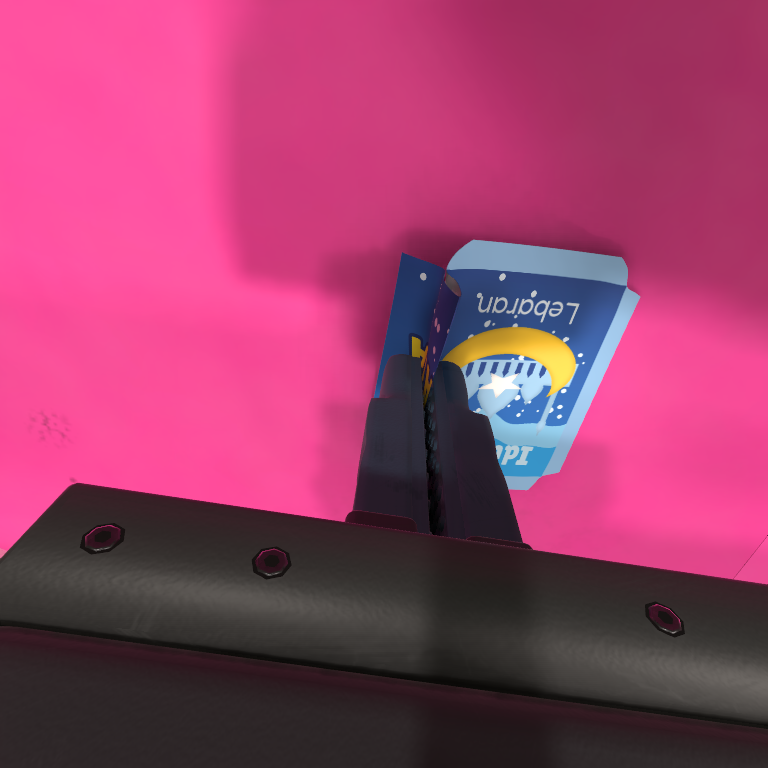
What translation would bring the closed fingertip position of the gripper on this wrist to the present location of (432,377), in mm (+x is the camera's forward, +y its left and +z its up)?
(-27, -1, 2)

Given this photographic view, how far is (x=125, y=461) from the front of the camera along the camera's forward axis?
0.21 m

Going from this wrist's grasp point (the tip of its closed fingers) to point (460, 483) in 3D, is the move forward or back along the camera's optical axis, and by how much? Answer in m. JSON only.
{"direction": "back", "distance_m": 0.057}

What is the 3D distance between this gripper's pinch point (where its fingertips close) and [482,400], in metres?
0.03

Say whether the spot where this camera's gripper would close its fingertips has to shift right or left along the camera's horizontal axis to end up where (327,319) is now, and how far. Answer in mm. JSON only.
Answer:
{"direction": "left", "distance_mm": 32}

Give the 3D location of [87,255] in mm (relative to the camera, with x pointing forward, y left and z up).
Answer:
(161, 103, 45)

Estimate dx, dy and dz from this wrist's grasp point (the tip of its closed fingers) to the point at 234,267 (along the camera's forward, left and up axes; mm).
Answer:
(8, 63, 40)

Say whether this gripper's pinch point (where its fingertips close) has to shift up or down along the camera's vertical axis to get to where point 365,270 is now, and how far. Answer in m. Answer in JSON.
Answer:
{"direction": "up", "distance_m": 0.039}

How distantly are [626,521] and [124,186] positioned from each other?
237mm

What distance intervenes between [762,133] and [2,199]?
0.24 m

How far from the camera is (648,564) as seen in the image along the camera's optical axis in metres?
0.22

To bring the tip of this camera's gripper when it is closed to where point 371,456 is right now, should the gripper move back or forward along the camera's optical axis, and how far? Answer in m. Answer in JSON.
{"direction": "back", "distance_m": 0.053}

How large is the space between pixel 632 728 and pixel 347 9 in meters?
0.16

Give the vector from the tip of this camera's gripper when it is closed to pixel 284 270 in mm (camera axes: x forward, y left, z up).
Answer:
(8, 46, 39)

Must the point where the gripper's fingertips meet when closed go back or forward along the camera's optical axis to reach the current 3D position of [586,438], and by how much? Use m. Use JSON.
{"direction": "forward", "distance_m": 0.035}

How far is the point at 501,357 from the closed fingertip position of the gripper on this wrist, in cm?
3.1

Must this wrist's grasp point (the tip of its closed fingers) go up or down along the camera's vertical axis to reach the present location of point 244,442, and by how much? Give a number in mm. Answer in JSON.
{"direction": "down", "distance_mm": 25}

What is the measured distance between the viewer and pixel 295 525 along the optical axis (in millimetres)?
63

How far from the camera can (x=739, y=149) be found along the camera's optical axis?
0.14 metres

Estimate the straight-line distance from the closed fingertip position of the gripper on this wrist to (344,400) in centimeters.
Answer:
4.3
